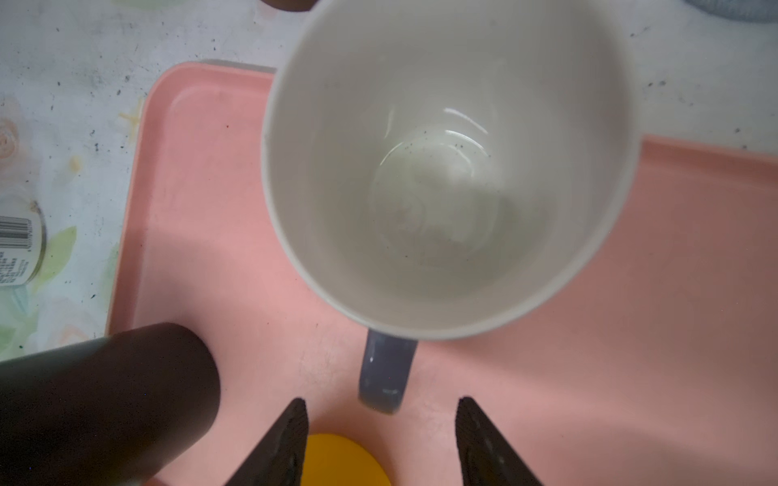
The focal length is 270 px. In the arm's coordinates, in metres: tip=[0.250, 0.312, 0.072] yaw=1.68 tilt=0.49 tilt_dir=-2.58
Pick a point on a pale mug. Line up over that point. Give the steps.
Pale mug: at (452, 140)
Going straight down, the gripper lands at: (408, 347)
Gap right in the picture: about 0.023 m
Gap up in the picture: about 0.103 m
Picture right, in the arm's axes = (cos(yaw), sin(yaw)) = (cos(1.68), sin(1.68)) = (-0.109, 0.994)
Picture up, in the arm's axes = (-sin(yaw), cos(yaw)) = (-0.994, -0.109)
Move = gap right * picture right + gap up * picture up = 0.023 * (-0.109, 0.994) + 0.103 * (-0.994, -0.109) = (-0.105, 0.012) m
New position = tip + move = (0.250, 0.312) + (-0.105, 0.012) = (0.145, 0.324) m
Distance to move = sqrt((-0.105)^2 + 0.012^2) = 0.106 m
Already lined up (within 0.02 m)? 0.106 >= 0.02, so no
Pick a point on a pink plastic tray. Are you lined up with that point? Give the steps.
Pink plastic tray: at (625, 387)
Going straight down, the gripper lands at: (408, 347)
Gap right in the picture: about 0.107 m
Gap up in the picture: about -0.010 m
Picture right, in the arm's axes = (cos(yaw), sin(yaw)) = (cos(1.68), sin(1.68)) = (-0.109, 0.994)
Picture up, in the arm's axes = (-sin(yaw), cos(yaw)) = (-0.994, -0.109)
Move = gap right * picture right + gap up * picture up = 0.107 * (-0.109, 0.994) + (-0.010) * (-0.994, -0.109) = (-0.002, 0.107) m
New position = tip + move = (0.250, 0.312) + (-0.002, 0.107) = (0.248, 0.419) m
Distance to move = sqrt((-0.002)^2 + 0.107^2) = 0.107 m
Lined up (within 0.02 m)? 0.107 >= 0.02, so no
